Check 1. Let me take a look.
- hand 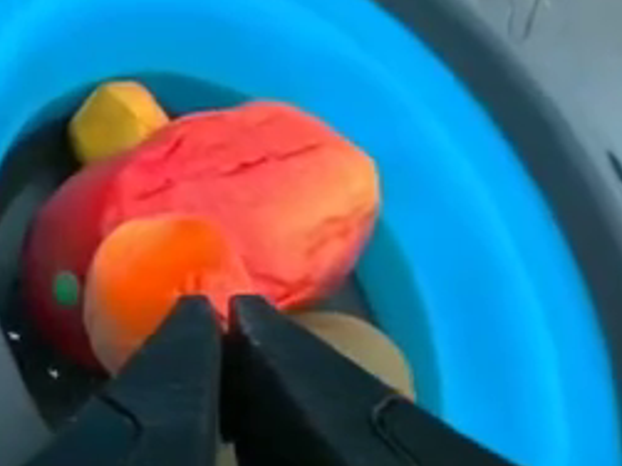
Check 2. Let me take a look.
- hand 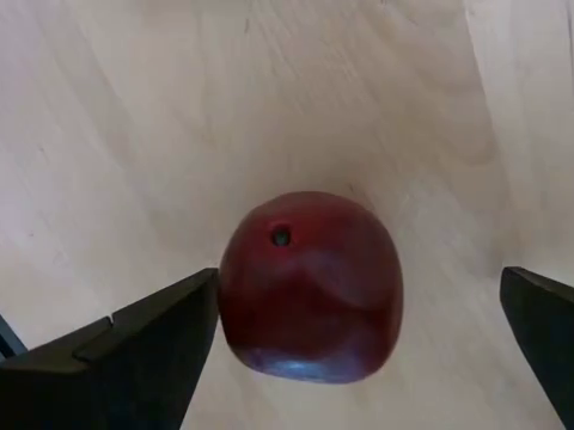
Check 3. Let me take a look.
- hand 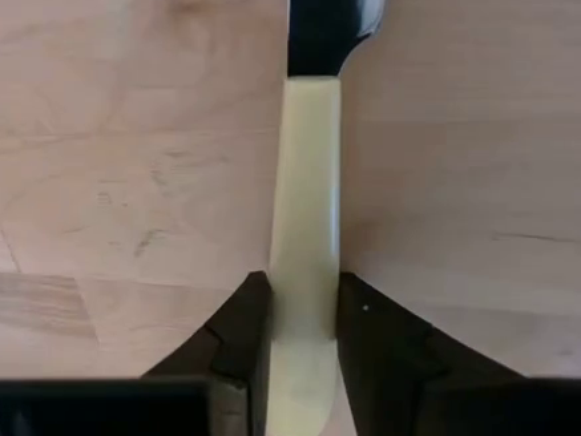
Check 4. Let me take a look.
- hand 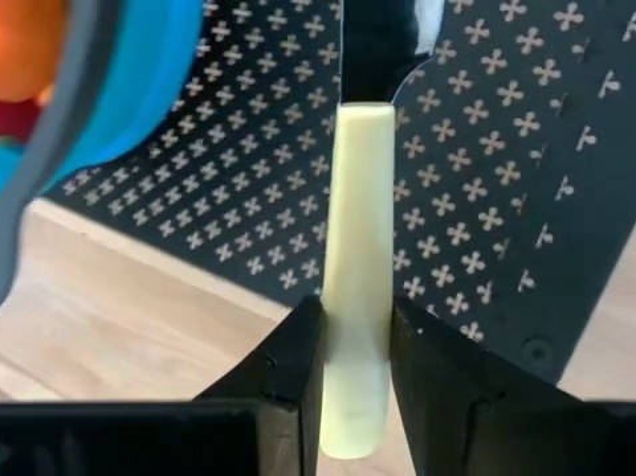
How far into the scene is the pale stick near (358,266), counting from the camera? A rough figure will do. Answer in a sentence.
Looking through the camera, the pale stick near (358,266) is about 10 cm away.
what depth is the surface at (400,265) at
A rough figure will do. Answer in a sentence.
Relative to the camera, the surface at (400,265) sits at a depth of 16 cm.
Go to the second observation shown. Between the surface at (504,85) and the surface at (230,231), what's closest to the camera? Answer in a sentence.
Depth-wise, of the surface at (504,85) and the surface at (230,231), the nearer is the surface at (504,85).
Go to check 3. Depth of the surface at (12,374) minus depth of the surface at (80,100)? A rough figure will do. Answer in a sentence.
The surface at (12,374) sits deeper in the scene than the surface at (80,100), by 7 cm.
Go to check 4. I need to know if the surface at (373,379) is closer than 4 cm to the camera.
no
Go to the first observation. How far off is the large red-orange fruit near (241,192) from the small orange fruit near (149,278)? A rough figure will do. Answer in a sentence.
Going straight from the small orange fruit near (149,278) to the large red-orange fruit near (241,192) covers 5 cm.
